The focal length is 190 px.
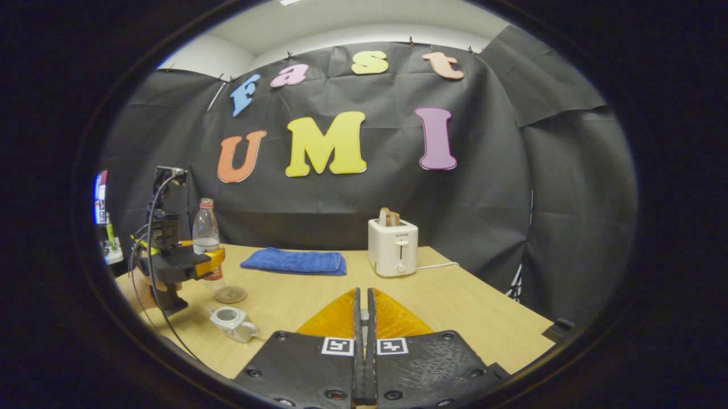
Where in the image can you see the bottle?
[206, 230]

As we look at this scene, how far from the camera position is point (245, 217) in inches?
29.88

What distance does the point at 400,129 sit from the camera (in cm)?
68.7

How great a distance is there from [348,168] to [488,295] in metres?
0.69

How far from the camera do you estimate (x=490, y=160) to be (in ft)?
1.96

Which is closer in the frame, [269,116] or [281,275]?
[281,275]

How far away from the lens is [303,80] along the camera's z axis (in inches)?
29.83

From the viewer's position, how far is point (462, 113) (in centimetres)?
60.8

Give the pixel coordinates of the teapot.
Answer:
(232, 322)

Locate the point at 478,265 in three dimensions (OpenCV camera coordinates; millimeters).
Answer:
(473, 277, 636)

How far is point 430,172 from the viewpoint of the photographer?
2.200 feet

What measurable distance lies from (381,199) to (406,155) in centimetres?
21.9

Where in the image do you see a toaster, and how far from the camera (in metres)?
[393, 247], 0.488 metres

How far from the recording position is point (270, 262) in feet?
1.79

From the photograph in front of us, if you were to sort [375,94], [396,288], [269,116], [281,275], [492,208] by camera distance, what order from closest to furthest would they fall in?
[396,288], [281,275], [492,208], [375,94], [269,116]

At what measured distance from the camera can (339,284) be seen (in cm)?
46.4

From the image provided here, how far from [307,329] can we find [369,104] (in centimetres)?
88.5

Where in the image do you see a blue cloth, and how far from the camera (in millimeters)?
[294, 262], 568 millimeters

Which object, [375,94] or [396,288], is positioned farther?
[375,94]

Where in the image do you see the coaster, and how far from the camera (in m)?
(230, 294), 0.320 m

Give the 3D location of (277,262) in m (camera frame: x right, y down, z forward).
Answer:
(-0.306, 0.214, 0.554)

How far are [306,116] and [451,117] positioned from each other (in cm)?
66.6
